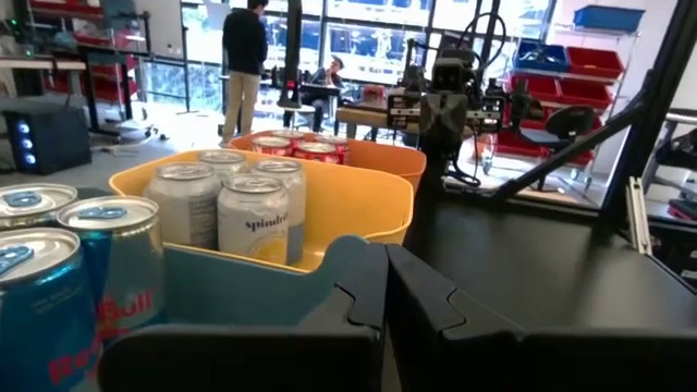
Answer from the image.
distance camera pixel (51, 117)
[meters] 2.822 m.
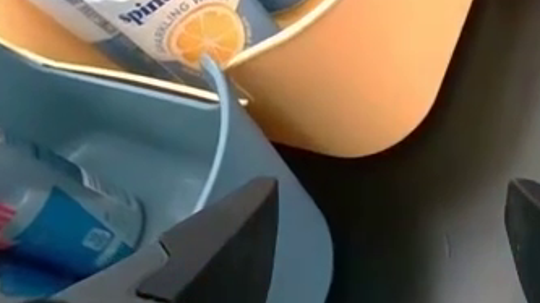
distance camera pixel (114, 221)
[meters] 0.306 m.
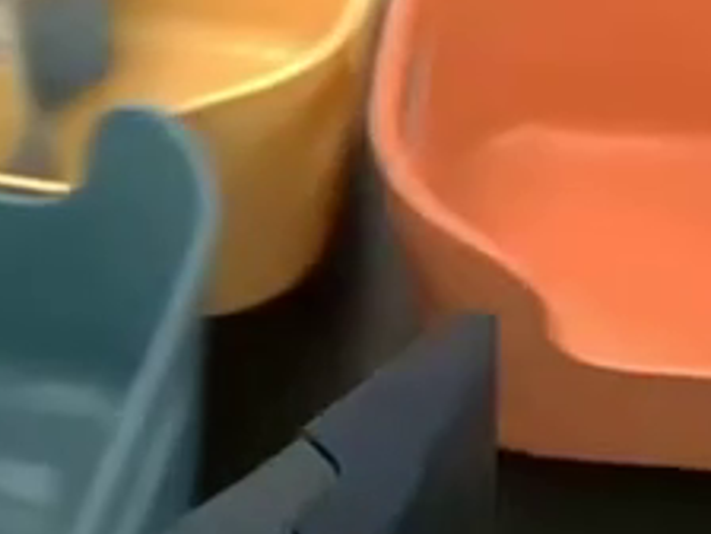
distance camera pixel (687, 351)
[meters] 0.363 m.
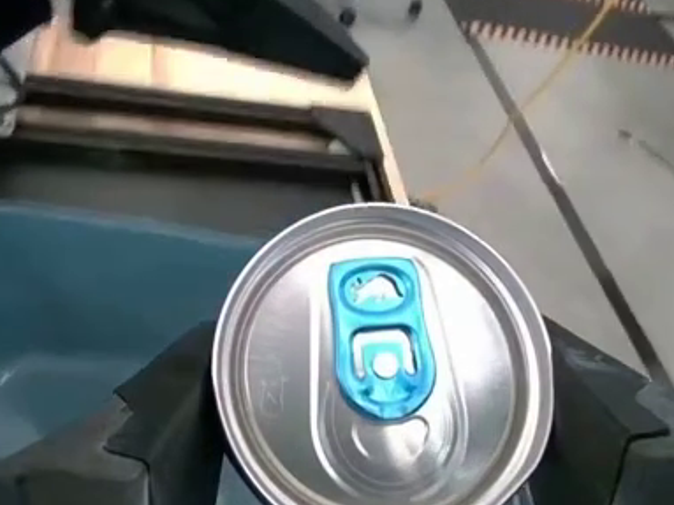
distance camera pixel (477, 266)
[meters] 0.100 m.
